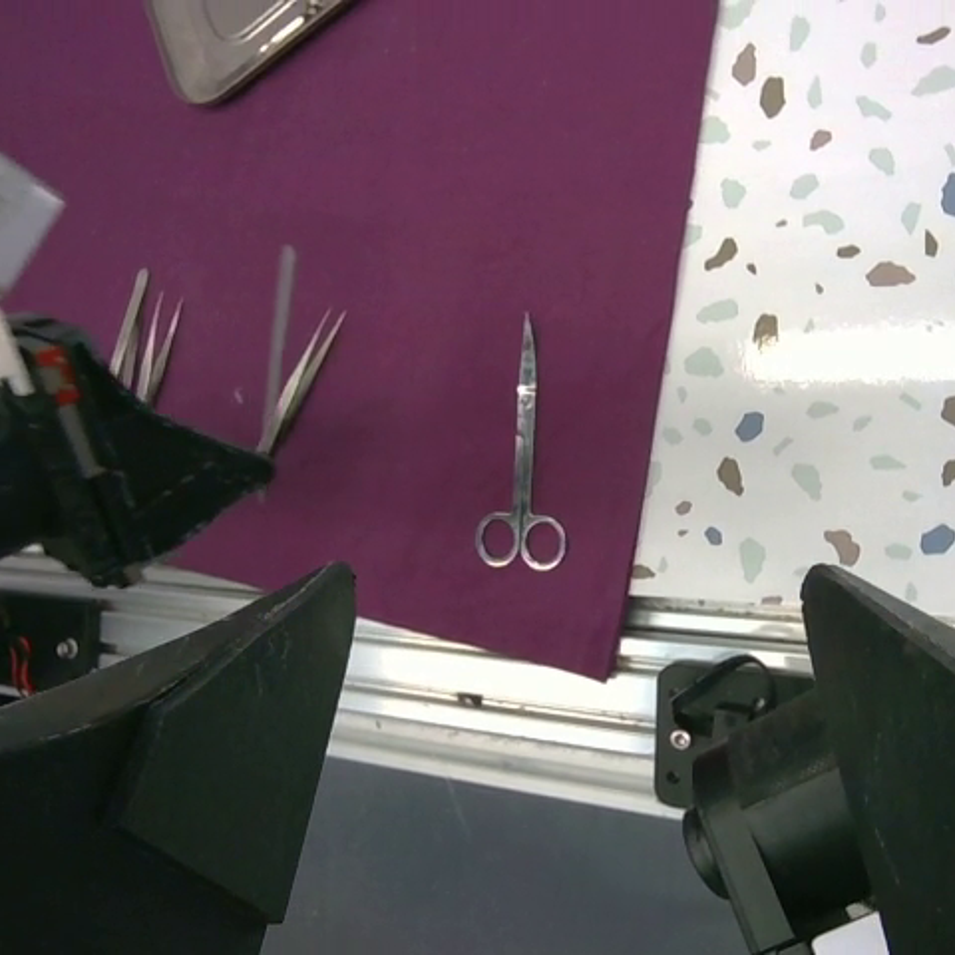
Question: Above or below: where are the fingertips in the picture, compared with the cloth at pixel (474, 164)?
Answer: Below.

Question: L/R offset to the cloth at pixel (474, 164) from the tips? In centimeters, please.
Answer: Left 6.2 cm.

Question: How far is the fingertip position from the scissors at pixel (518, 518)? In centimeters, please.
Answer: 27.8 cm.

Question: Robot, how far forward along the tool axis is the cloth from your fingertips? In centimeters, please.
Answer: 34.6 cm.

